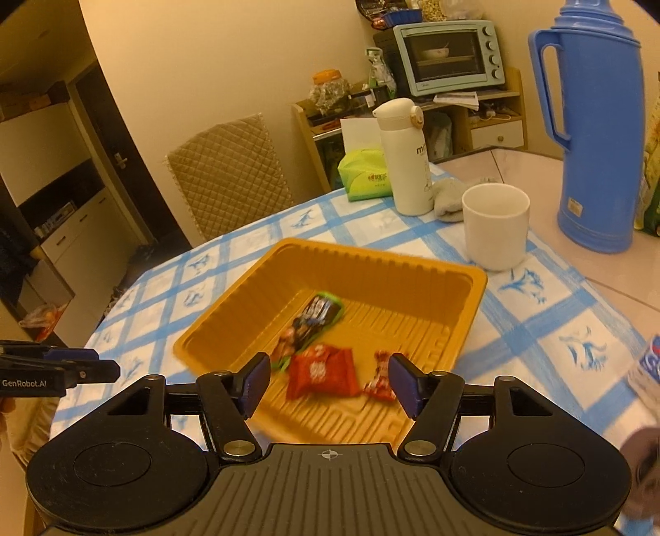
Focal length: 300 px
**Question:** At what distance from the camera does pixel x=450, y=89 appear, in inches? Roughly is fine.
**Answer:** 37 in

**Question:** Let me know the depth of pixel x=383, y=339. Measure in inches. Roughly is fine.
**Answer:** 13 in

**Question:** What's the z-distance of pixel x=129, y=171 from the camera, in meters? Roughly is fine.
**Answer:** 2.55 m

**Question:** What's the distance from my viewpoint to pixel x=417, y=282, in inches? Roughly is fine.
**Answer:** 12 in

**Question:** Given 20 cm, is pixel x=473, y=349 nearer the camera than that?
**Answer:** no

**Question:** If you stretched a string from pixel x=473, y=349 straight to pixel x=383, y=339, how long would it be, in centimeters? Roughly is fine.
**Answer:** 10 cm

